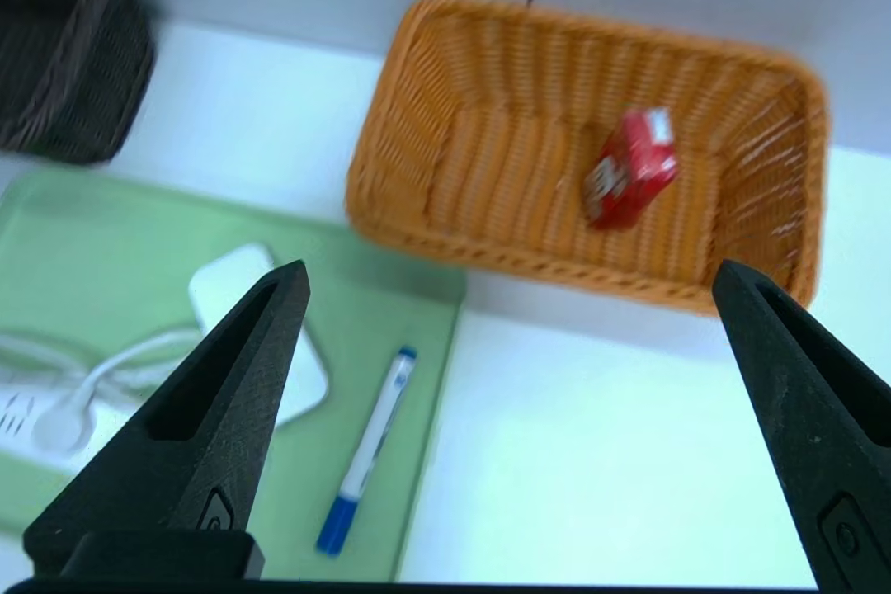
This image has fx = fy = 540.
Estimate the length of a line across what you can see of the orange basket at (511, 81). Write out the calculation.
Physical span ~ 29.2 cm
Edges: (370, 109), (820, 197)
Span in pixels = sqrt((820 - 370)**2 + (197 - 109)**2) = 459 px
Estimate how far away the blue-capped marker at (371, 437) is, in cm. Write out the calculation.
Physical span ~ 14.6 cm
Edges: (325, 554), (408, 347)
Span in pixels = sqrt((408 - 325)**2 + (554 - 347)**2) = 223 px
Distance from the camera = focal length * physical span / span in pixels = 540 * 14.6 / 223 = 35.4 cm
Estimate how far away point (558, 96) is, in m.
0.426
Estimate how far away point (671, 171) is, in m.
0.326
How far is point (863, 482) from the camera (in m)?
0.070
